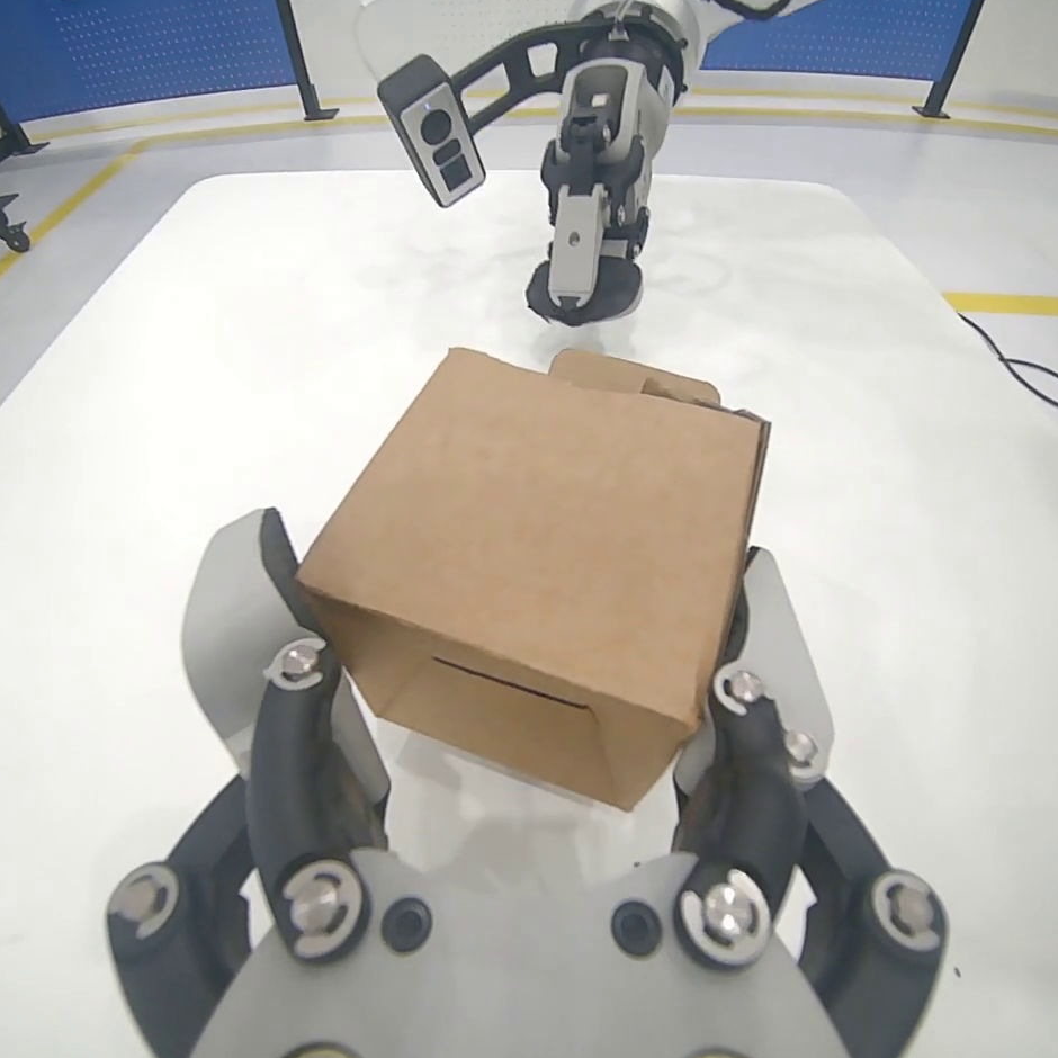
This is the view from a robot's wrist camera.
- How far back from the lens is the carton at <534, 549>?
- 10.3cm
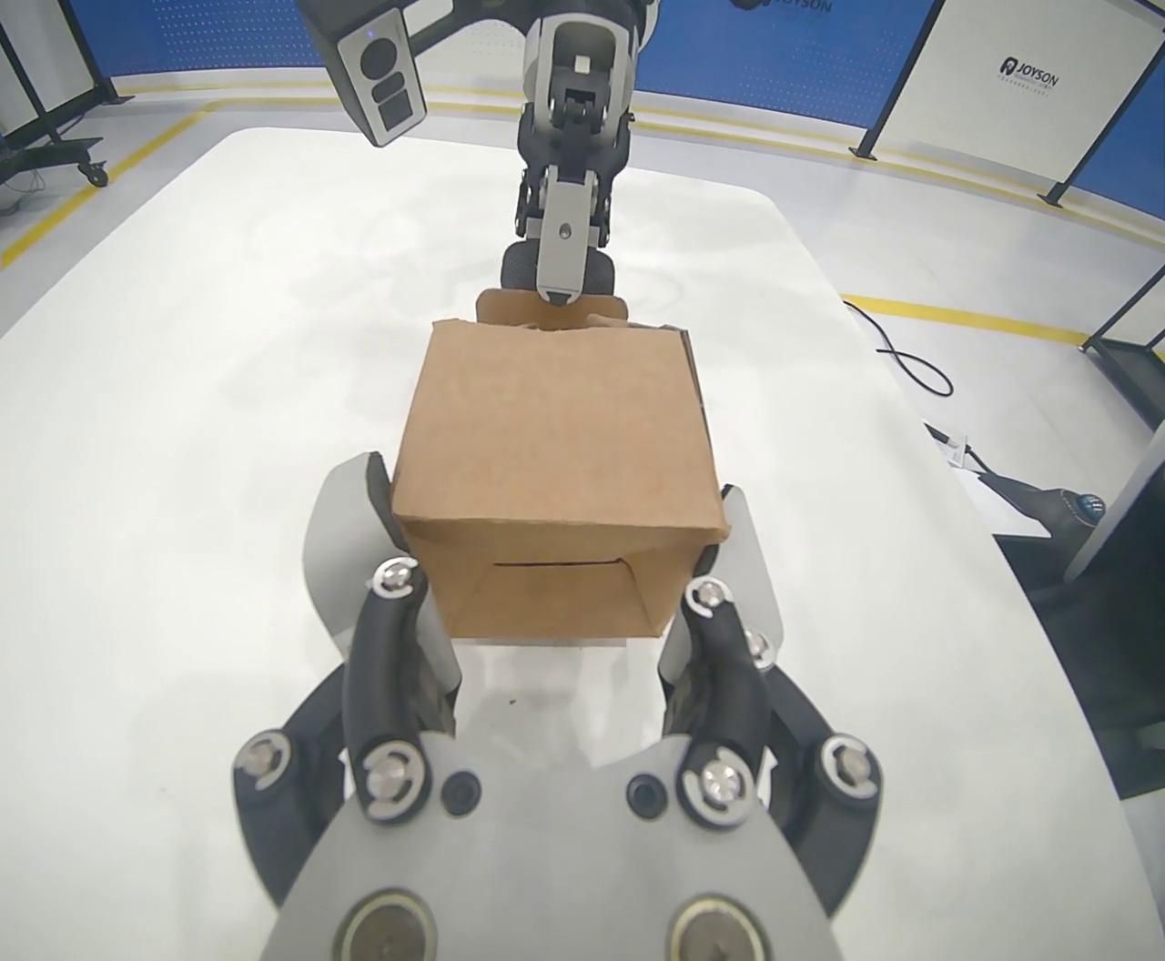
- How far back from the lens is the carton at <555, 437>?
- 11.9cm
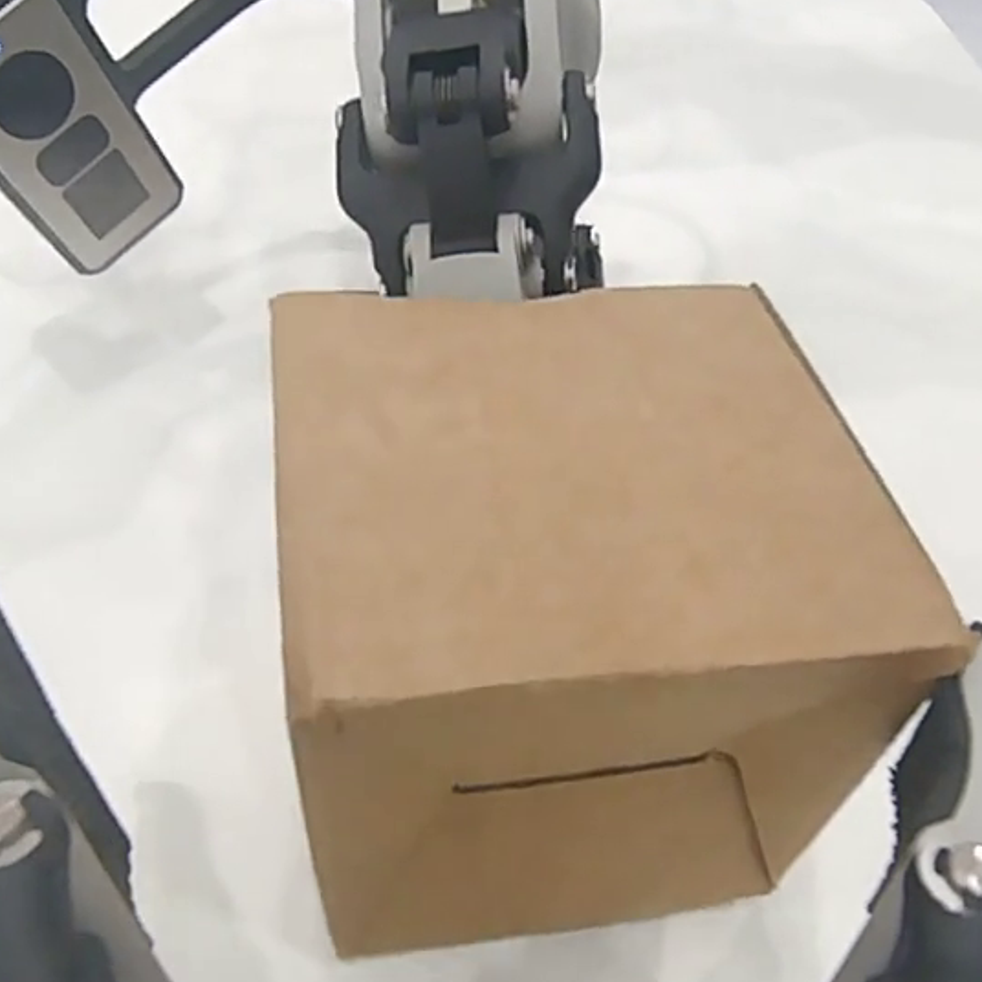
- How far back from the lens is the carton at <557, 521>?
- 10.9cm
